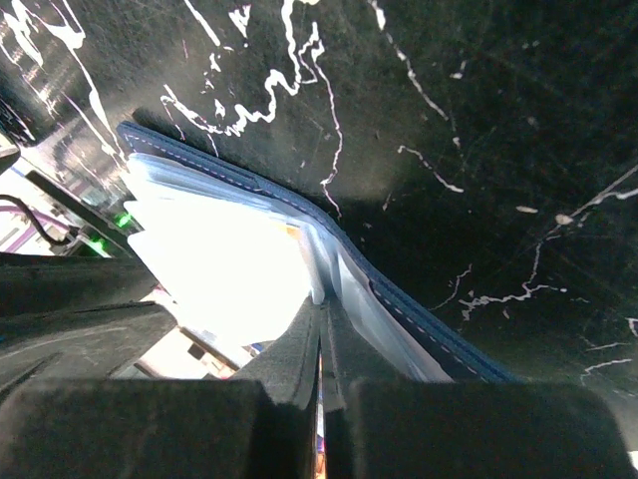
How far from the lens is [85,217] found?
36.8cm

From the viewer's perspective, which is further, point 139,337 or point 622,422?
point 139,337

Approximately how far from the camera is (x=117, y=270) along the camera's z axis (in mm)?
153

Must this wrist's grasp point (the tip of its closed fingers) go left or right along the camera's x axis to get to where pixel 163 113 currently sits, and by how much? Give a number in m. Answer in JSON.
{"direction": "left", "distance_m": 0.043}

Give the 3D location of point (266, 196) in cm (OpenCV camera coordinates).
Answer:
(-1.4, -1.1, 11.3)

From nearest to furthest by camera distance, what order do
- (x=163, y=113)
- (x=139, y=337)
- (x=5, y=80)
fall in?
(x=163, y=113)
(x=139, y=337)
(x=5, y=80)

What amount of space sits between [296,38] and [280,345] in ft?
0.201

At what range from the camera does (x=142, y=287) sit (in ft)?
0.534

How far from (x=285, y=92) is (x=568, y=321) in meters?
0.070

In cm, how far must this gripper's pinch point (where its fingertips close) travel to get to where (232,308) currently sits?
3.8

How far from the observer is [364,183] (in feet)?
0.290

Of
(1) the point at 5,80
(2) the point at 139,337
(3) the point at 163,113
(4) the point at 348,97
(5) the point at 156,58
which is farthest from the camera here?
(1) the point at 5,80

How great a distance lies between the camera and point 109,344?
133 millimetres

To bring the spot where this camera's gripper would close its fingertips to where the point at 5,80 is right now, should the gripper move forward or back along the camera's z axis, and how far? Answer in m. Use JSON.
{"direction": "forward", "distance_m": 0.041}

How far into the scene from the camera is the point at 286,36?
0.069 m

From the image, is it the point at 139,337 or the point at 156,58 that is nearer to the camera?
the point at 156,58

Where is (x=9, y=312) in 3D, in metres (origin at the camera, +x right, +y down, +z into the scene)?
(-0.097, 0.023, 0.136)

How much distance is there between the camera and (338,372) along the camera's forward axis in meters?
0.078

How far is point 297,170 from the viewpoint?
0.100 meters

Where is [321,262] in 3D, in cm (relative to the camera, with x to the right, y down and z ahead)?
(0.1, 0.6, 11.8)

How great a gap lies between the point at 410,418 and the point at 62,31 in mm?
135

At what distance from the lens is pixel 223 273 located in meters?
0.150

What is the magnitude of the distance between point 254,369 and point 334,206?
0.138ft

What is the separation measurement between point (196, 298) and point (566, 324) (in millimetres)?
127

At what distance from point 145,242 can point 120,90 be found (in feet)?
0.172

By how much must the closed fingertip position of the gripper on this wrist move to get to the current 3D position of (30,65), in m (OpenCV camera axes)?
(-0.104, -0.083, 0.006)
